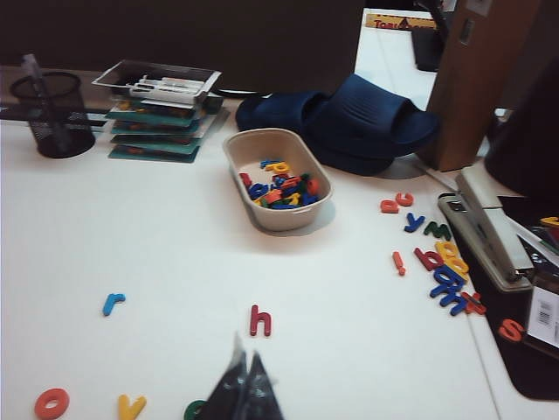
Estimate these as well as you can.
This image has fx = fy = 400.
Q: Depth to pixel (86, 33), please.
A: ~27.0 inches
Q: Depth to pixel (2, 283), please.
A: ~16.4 inches
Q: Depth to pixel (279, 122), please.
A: ~23.9 inches
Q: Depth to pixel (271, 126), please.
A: ~24.4 inches
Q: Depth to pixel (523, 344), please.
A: ~15.1 inches
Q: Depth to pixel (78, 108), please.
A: ~23.2 inches
